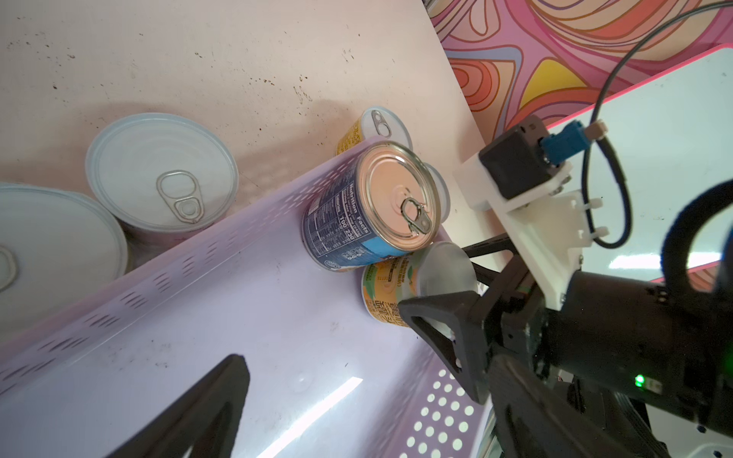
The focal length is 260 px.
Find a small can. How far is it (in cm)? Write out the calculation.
Pixel: (390, 291)
Endpoints: (364, 304), (472, 266)
Span in the image = sqrt((472 - 364)^2 + (304 - 266)^2) = 114 px
Real span ≈ 11.0 cm
Depth = focal length * real span / span in the image = 260 * 11.0 / 114 = 25.1 cm
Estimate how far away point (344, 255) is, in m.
0.222
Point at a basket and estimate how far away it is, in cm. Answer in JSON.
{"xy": [238, 317], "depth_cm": 21.0}
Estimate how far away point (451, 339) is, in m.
0.199
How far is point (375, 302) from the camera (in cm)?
25.0
